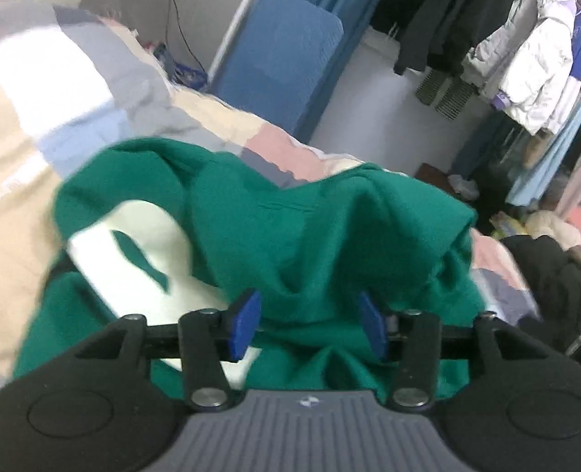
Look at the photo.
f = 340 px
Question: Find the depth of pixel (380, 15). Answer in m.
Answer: Depth: 1.817 metres.

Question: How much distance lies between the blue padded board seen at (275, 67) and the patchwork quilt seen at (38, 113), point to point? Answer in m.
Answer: About 1.182 metres, straight-line.

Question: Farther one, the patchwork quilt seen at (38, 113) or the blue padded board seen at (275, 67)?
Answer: The blue padded board is deeper.

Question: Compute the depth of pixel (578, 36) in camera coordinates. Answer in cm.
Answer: About 94.1 centimetres from the camera.

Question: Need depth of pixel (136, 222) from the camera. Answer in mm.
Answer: Around 281 millimetres.

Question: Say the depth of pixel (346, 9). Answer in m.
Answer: It's roughly 1.889 metres from the lens.

